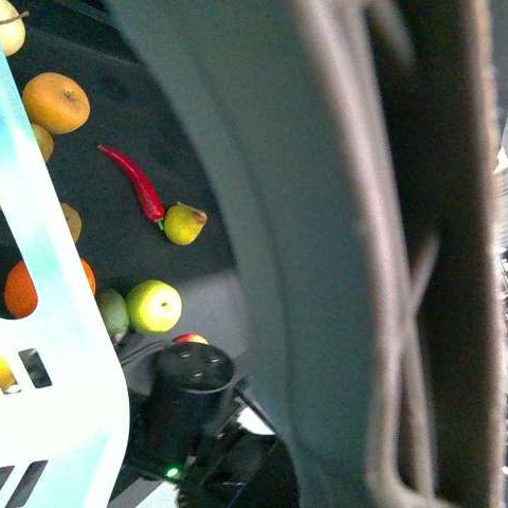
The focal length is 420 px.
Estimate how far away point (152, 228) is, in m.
0.73
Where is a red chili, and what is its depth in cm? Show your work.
Location: (152, 209)
Edges: (113, 149), (162, 219)
Span in pixels = sqrt((162 - 113)^2 + (219 - 149)^2) = 85 px
True span: about 13.9 cm
Distance from the camera = focal length * true span / span in pixels = 420 * 13.9 / 85 = 68.7 cm
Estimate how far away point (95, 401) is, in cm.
21.4
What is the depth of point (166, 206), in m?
0.77
